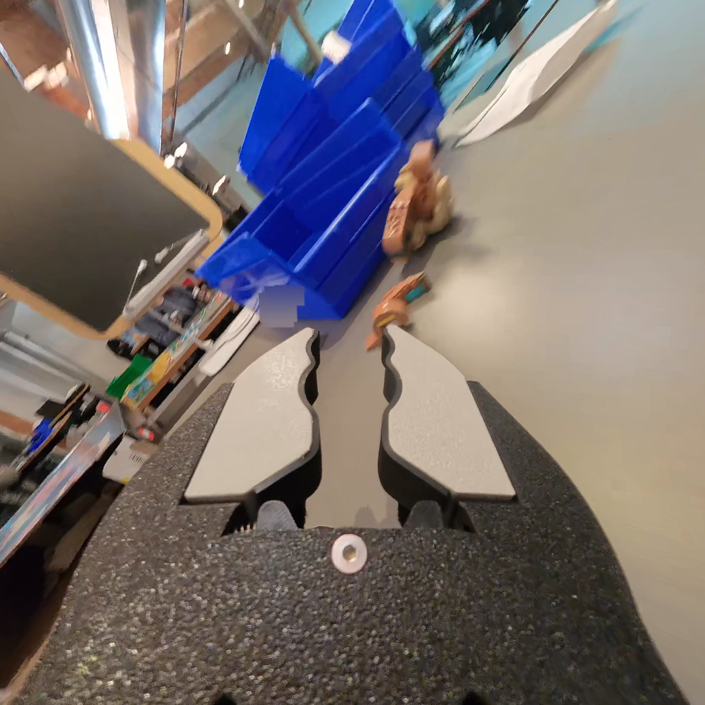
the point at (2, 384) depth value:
450.8cm.
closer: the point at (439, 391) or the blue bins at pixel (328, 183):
The point at (439, 391).
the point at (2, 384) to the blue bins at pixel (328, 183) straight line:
672.3cm.
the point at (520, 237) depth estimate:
22.6cm.
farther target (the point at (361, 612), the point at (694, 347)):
The point at (694, 347).
